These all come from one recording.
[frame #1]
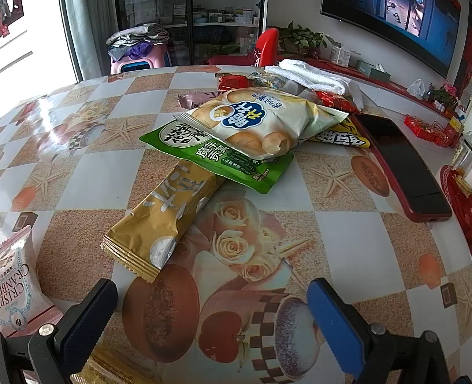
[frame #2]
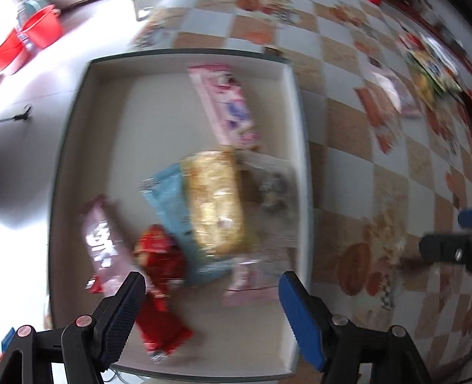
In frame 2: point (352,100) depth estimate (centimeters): 23.3
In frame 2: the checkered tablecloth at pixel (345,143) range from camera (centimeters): 21.7
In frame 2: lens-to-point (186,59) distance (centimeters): 19.4
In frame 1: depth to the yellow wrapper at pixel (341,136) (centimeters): 21.4
